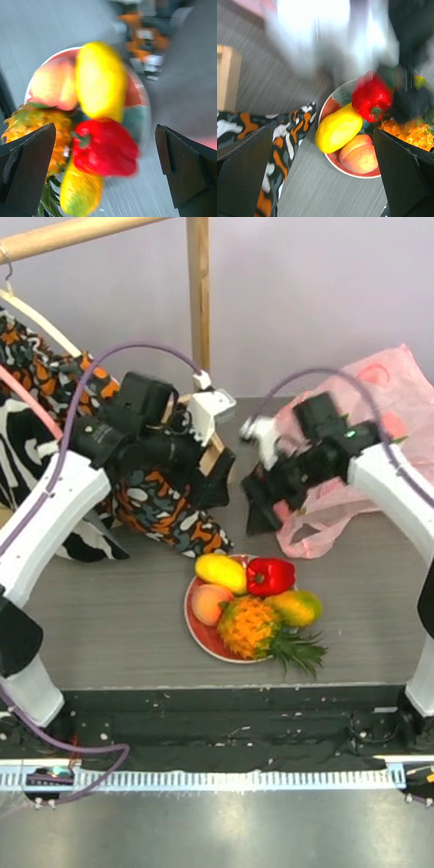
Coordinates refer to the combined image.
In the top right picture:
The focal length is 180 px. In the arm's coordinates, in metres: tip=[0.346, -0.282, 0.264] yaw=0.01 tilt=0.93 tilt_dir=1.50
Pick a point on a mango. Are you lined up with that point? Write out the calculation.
Mango: pixel (338, 128)
Where the gripper would land if lowered straight down: (311, 123)
Offset right in the image ≈ 0.048 m
Offset up in the image ≈ -0.008 m
Image right, in the arm's axes = (cos(yaw), sin(yaw)) = (cos(0.01), sin(0.01)) = (1.000, 0.010)
Image up, in the arm's axes = (-sin(yaw), cos(yaw)) = (-0.010, 1.000)
Move = offset right · image right + offset up · image up = 0.048 · (1.000, 0.010) + (-0.008) · (-0.010, 1.000) = (0.048, -0.008) m
Goal = tip + move = (0.346, -0.282) + (0.048, -0.008) = (0.394, -0.290) m
Distance to move = √(0.048² + (-0.008)²) = 0.049 m
Lined up (within 0.02 m)? 0.049 ≥ 0.02, so no
